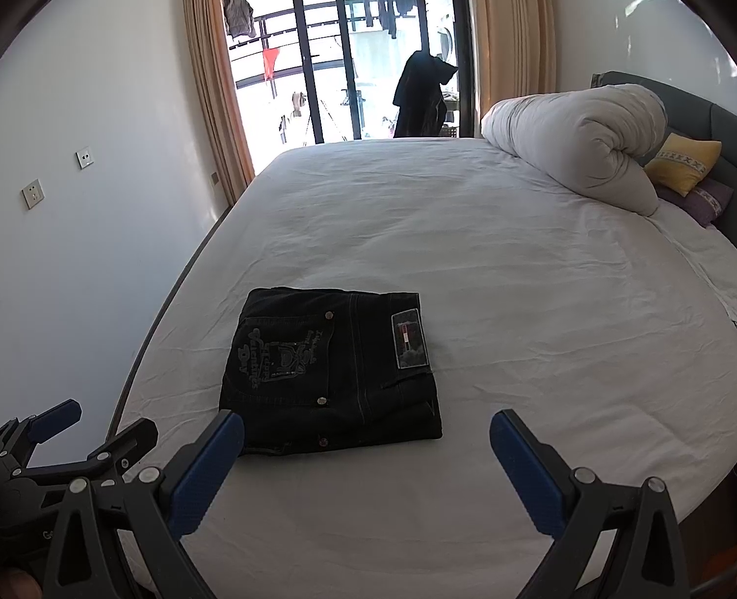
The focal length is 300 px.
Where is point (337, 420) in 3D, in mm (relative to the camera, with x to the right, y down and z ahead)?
(-33, 128, 300)

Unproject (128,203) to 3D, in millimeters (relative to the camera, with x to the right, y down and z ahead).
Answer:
(-1163, -498, 1076)

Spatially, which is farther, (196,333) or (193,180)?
(193,180)

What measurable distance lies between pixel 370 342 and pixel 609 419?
35.0 centimetres

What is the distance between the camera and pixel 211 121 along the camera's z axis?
1709mm

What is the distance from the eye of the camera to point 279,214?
0.803 meters

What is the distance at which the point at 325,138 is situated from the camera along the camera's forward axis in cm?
254.1

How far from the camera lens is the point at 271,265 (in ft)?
1.949

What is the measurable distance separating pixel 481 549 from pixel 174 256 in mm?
1817

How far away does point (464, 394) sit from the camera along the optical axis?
0.349 m

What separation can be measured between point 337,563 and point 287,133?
3.157m

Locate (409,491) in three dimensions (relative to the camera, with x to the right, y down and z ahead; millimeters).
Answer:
(44, 197, 264)

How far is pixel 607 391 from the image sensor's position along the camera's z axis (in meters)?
0.319

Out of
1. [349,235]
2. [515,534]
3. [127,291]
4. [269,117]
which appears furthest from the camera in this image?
[269,117]

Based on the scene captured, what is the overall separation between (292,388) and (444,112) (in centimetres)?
240.6

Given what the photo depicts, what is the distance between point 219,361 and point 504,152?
154.0cm

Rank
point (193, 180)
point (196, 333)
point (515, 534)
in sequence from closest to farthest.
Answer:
point (515, 534) → point (196, 333) → point (193, 180)

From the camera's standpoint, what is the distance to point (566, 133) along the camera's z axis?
76.9 centimetres

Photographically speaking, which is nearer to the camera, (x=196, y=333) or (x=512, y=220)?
(x=196, y=333)

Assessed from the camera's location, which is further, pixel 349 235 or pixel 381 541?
pixel 349 235

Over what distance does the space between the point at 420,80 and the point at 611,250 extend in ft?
6.019

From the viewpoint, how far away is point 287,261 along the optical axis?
601 mm

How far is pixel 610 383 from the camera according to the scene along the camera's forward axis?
32.8 centimetres
